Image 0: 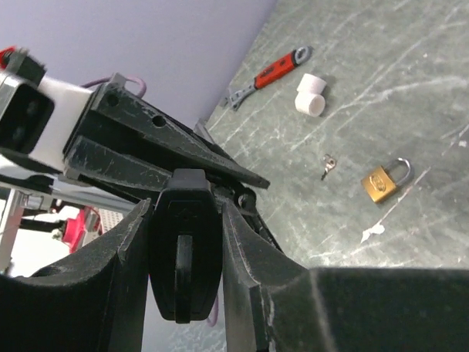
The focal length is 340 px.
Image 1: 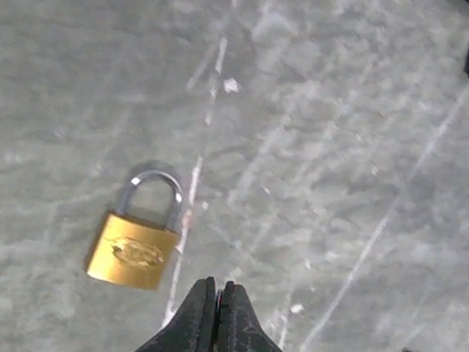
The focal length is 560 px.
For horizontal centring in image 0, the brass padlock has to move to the left.
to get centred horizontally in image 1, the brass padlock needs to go right.
